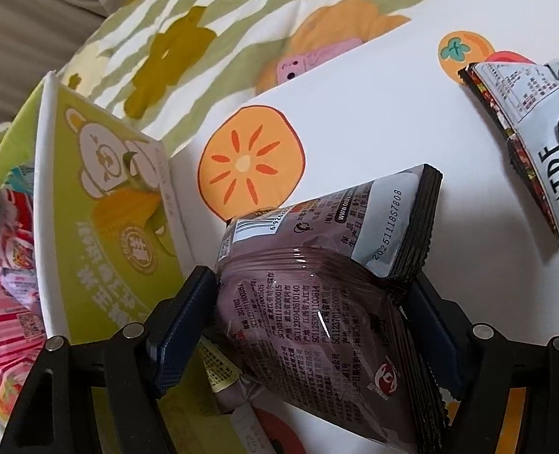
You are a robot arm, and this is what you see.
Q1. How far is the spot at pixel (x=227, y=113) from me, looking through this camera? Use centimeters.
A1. 41.2 centimeters from the camera.

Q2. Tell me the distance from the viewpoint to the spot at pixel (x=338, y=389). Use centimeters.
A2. 8.6 centimeters from the camera.

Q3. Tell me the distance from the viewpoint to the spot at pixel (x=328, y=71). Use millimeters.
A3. 180 millimeters or so.

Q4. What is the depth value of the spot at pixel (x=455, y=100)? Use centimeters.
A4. Around 14.1 centimeters.

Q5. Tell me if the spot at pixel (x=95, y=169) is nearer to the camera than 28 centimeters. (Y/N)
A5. Y

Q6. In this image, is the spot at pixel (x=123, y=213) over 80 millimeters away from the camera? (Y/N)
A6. Y

